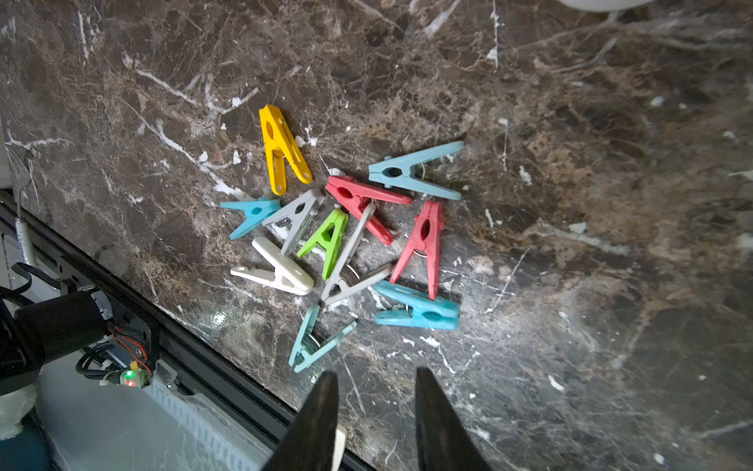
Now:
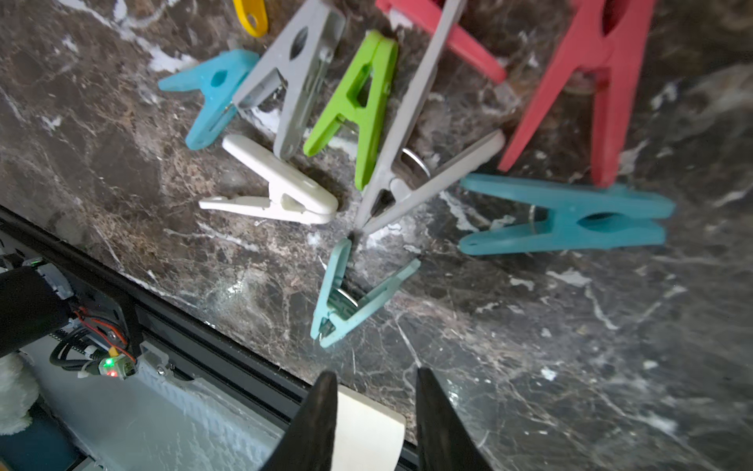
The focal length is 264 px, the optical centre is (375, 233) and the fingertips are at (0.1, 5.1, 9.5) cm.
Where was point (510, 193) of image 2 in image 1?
[393, 295]
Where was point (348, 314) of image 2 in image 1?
[313, 351]
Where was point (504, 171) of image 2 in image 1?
[394, 282]
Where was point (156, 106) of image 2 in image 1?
[212, 208]
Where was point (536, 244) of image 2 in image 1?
[407, 322]
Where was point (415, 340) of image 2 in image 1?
[354, 372]
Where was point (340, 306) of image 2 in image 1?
[309, 345]
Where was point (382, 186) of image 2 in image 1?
[334, 282]
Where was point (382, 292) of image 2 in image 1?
[334, 339]
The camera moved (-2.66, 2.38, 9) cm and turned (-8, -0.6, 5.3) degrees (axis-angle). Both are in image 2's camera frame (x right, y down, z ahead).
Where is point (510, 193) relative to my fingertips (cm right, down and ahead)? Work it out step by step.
In image 1: (393, 295)
Lens distortion: small
Without the rotation = (393, 295) rotated by (8, 0.6, -5.3) degrees = (399, 255)
Parallax in x = 399 - 510 = -111 px
Pixels from centre = 399 - 375 = 24 px
Depth = (focal length * move right - pixels from centre * move ahead) / parallax = (264 * (-2.66) - 24 * 9) / (-111) = (-702.24 - 216) / (-111) = -918.24 / (-111) = 8.3 cm
Right of the camera = (x - centre x) * depth / focal length = (510 - 375) * 8.3 / 264 = 4.2 cm
Down from the camera = (y - centre y) * depth / focal length = (193 - 233) * 8.3 / 264 = -1.3 cm
Offset = (right, down, depth) - fingertips = (4.2, -1.3, 8.3) - (0.1, 5.1, 9.5) = (4.1, -6.4, -1.2) cm
Is that point where the fingertips would close? no
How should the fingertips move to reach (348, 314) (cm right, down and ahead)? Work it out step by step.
In image 1: (313, 351)
Lens distortion: small
Without the rotation = (313, 351) rotated by (8, 0.6, -5.3) degrees = (328, 314)
Parallax in x = 328 - 348 = -20 px
Pixels from centre = 328 - 375 = -47 px
Depth = (focal length * move right - pixels from centre * move ahead) / parallax = (264 * (-2.66) - (-47) * 9) / (-20) = (-702.24 - (-423)) / (-20) = -279.24 / (-20) = 14.0 cm
Right of the camera ~ -1.4 cm
Down from the camera ~ 4.0 cm
Offset = (right, down, depth) - fingertips = (-1.4, 4.0, 14.0) - (0.1, 5.1, 9.5) = (-1.5, -1.1, 4.5) cm
Is that point where the fingertips would close? no
